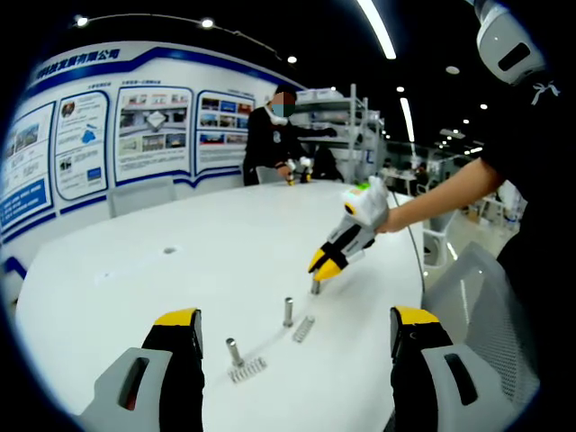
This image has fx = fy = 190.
farther item, the person at (271, 135) vs pixel (244, 194)	The person at (271, 135)
depth reading for pixel (140, 289)	1.0 feet
pixel (424, 158) depth	14.7 feet
pixel (248, 104) z distance from camera	8.0 feet
depth at pixel (222, 366)	0.6 feet
farther one between pixel (161, 136) and pixel (327, 95)	Pixel (327, 95)
